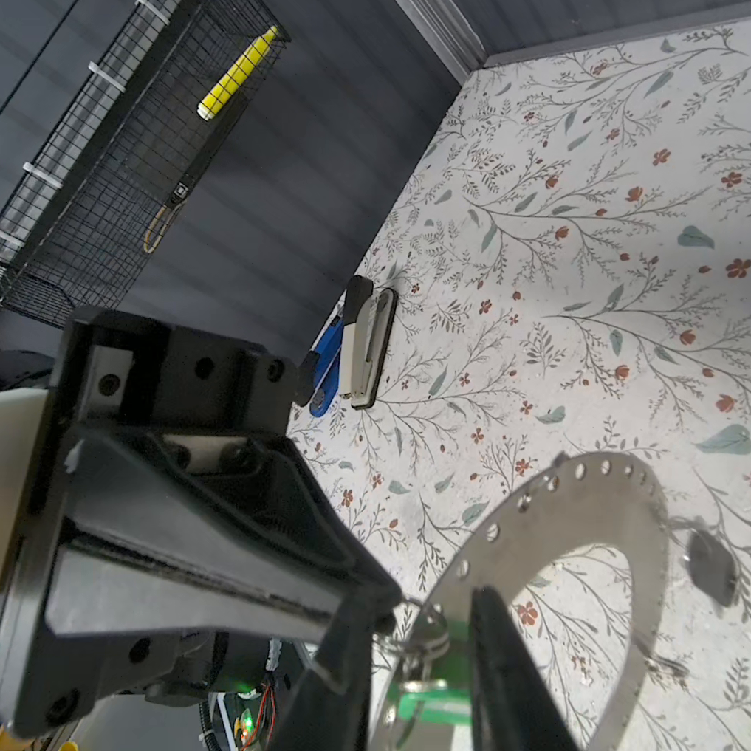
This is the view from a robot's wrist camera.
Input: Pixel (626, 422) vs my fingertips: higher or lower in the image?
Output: Higher.
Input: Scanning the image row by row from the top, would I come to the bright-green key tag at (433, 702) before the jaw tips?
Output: No.
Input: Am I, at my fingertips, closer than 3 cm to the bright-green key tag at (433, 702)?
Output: Yes.
